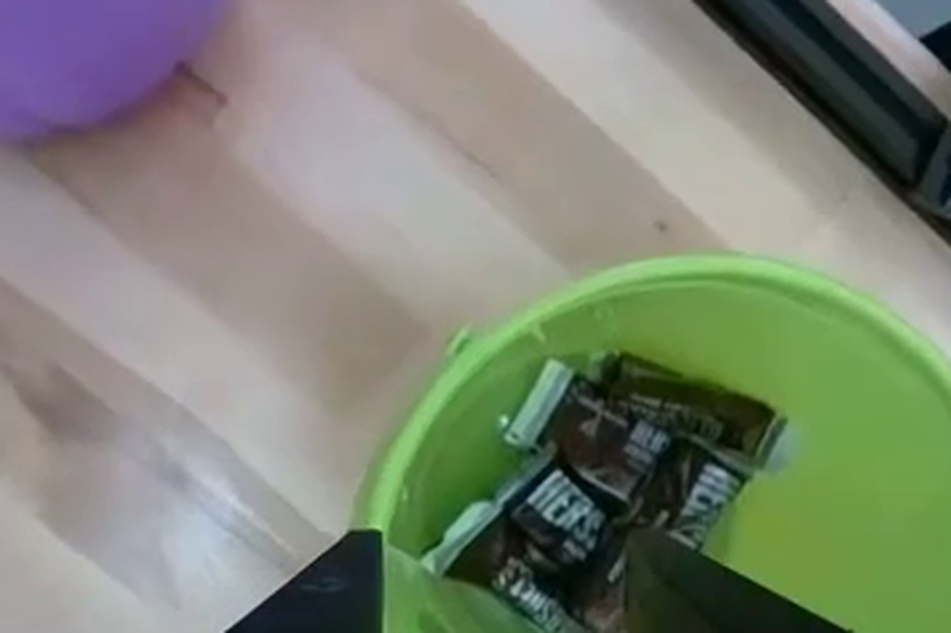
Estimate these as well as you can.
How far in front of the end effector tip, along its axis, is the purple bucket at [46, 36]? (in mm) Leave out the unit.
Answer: 104
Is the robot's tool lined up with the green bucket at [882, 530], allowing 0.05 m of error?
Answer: No
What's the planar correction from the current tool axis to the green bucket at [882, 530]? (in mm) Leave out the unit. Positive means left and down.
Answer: [-103, +47]
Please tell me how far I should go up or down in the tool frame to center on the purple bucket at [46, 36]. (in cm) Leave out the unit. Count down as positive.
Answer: -7.0
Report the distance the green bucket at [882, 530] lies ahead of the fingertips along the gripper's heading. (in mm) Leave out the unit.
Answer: 106
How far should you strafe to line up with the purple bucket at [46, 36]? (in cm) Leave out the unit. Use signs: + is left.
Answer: +9.4
